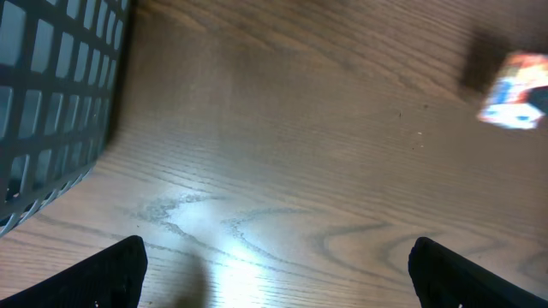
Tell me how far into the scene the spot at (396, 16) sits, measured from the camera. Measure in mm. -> About 339 mm.
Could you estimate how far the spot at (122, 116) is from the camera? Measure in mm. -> 304 mm, roughly.
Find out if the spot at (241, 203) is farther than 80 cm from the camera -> No
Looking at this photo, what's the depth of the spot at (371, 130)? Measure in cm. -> Maybe 35.3 cm.
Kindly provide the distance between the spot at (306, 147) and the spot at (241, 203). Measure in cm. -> I'd say 10.4 cm.
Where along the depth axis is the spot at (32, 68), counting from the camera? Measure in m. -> I'd estimate 0.140 m.
